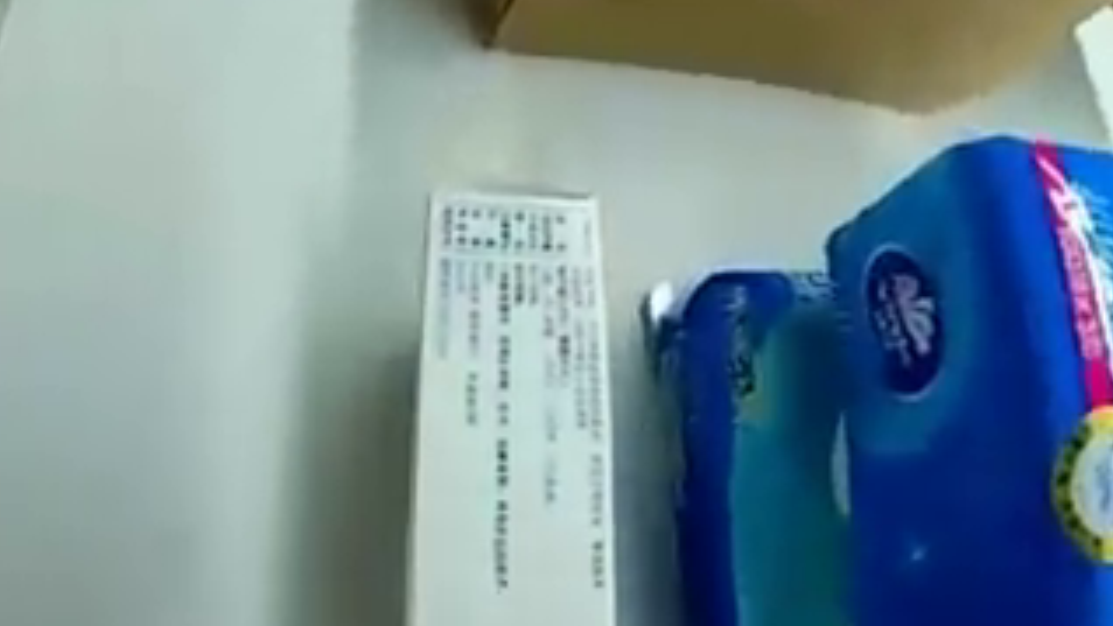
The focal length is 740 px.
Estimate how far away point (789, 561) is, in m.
0.130
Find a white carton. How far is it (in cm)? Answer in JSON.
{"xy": [509, 617], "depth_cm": 9.0}
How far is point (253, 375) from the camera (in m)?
0.166
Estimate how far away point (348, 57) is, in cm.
18.0
